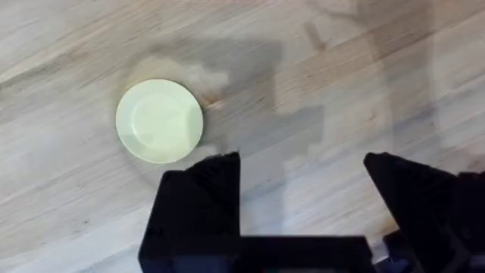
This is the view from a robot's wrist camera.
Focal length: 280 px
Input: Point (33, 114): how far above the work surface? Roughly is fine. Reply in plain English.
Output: Measured up from the work surface, point (33, 114) is at 0 centimeters.
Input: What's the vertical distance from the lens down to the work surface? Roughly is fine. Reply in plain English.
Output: The lens's height over the work surface is 39 centimeters.
